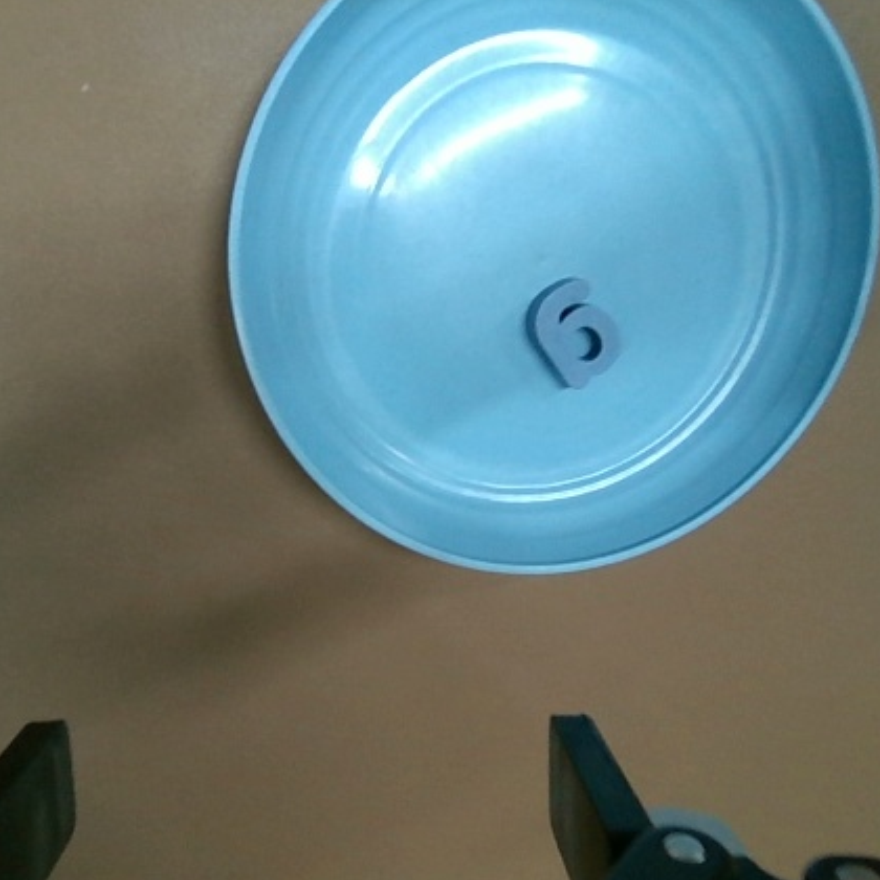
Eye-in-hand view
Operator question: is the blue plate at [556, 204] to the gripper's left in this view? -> No.
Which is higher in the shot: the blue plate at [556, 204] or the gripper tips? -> The blue plate at [556, 204].
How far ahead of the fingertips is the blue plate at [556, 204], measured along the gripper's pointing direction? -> Approximately 0.103 m.
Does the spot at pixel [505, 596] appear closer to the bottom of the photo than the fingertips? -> No.
